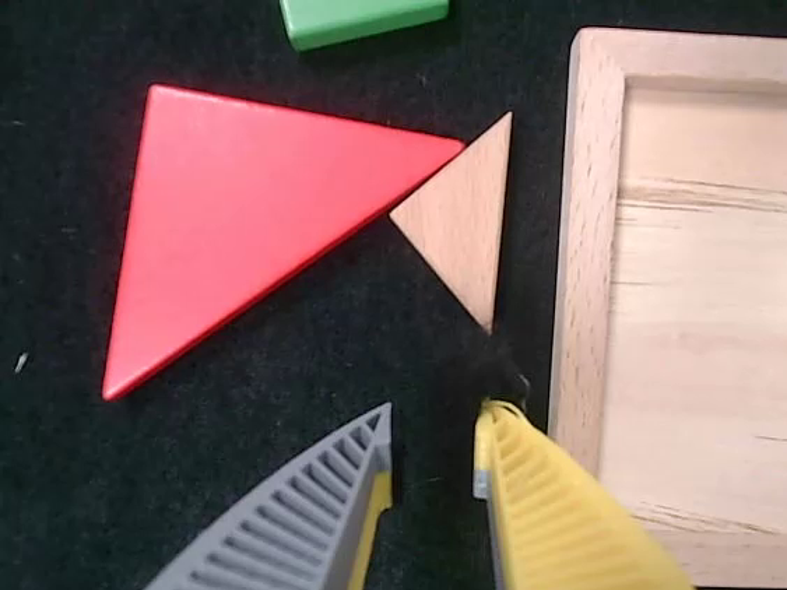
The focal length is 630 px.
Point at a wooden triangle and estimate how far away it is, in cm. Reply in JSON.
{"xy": [461, 232], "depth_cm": 13.6}
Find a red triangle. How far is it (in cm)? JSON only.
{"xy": [238, 224], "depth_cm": 13.2}
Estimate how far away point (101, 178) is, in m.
0.140
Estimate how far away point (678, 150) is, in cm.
14.3
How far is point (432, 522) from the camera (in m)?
0.146
